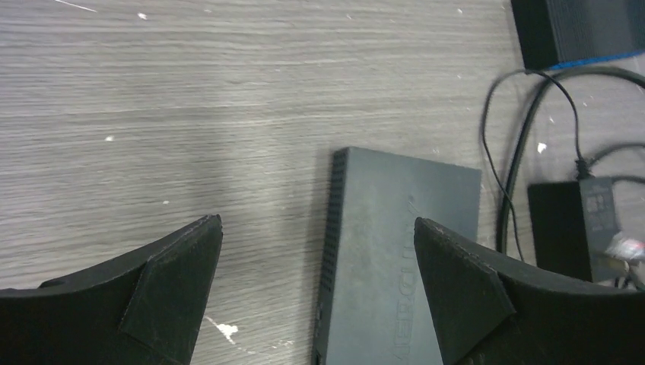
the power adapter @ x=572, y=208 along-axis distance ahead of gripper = 53 mm.
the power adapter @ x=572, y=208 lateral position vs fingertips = 181 mm to the right.
